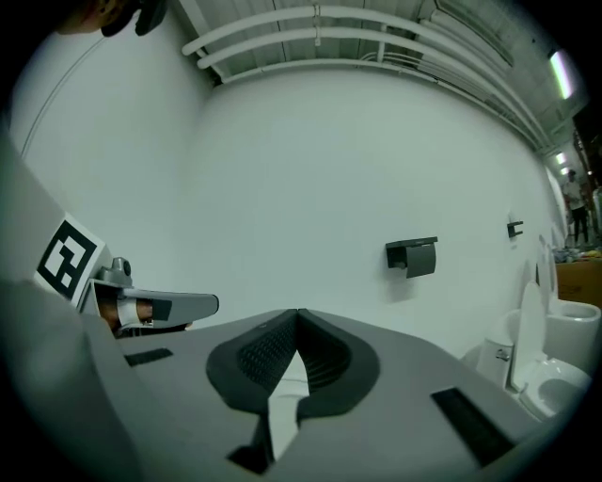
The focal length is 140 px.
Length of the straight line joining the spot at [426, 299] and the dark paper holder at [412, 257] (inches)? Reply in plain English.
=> approx 10.6 inches
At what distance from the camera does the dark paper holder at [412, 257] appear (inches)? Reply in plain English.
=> Around 16.2 inches.
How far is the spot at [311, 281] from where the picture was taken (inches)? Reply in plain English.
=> 21.0 inches from the camera.
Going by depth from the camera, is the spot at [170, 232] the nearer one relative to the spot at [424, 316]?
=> no
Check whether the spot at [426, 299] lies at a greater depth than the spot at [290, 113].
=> no
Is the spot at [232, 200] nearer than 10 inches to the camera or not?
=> no
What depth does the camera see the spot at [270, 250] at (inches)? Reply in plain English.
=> 22.3 inches, roughly.
